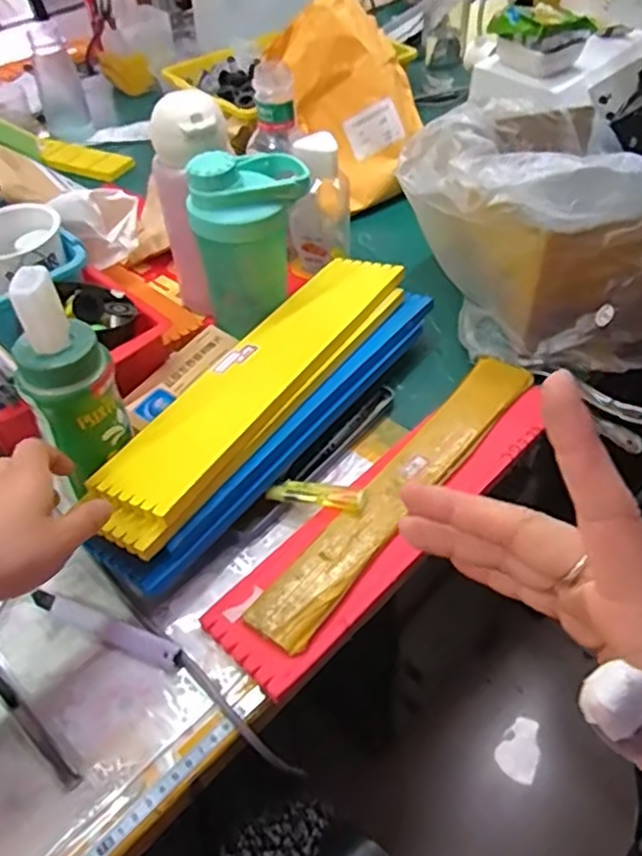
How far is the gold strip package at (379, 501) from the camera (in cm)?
53.2
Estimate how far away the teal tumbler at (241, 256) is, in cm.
62.8
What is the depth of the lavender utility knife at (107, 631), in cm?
46.7
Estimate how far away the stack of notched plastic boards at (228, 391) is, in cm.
56.3
